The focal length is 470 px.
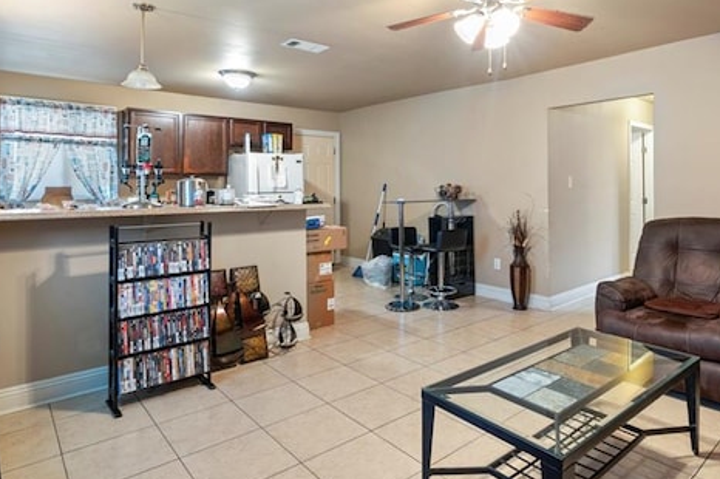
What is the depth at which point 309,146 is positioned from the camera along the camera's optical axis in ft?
23.1

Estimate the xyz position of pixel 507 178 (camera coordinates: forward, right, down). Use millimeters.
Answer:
(4919, 1614, -669)

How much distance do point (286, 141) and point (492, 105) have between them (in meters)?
2.95

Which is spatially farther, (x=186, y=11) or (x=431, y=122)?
(x=431, y=122)

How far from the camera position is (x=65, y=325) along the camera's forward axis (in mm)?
2971

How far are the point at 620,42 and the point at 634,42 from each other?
0.38 feet

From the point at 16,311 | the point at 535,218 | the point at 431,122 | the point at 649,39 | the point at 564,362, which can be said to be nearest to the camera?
the point at 564,362

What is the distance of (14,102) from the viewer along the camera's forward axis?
4.85 meters

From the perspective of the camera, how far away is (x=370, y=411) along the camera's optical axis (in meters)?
2.66

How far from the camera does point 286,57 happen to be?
4.17 metres

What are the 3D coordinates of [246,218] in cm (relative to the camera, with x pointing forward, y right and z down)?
(363, -86, -17)

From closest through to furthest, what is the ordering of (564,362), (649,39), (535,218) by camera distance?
(564,362), (649,39), (535,218)

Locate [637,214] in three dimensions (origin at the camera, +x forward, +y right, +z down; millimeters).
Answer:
(6005, 3757, -348)

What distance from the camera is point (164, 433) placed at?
8.30 ft

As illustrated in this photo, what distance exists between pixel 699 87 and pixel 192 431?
428 centimetres

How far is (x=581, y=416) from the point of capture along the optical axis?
169 centimetres

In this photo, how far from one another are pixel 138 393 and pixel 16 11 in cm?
260

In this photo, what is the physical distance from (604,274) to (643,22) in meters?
3.18

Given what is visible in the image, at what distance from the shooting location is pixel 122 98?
17.9ft

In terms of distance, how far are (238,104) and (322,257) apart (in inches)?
125

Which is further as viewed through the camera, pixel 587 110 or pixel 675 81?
pixel 587 110

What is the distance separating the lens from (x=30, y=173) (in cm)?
503

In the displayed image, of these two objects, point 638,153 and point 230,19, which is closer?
point 230,19
